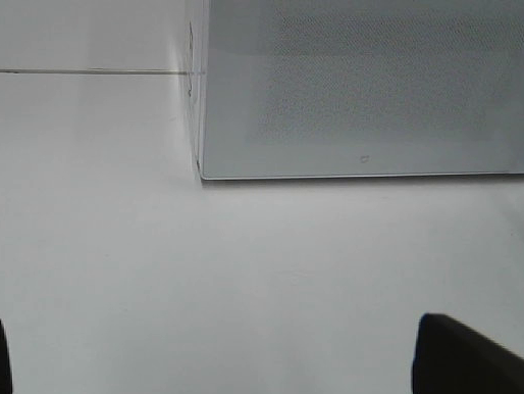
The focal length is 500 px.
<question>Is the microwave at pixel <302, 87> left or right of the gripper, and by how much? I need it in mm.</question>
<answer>84 mm right.</answer>
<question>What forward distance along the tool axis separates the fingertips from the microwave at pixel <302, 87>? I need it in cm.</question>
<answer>About 36.7 cm.</answer>
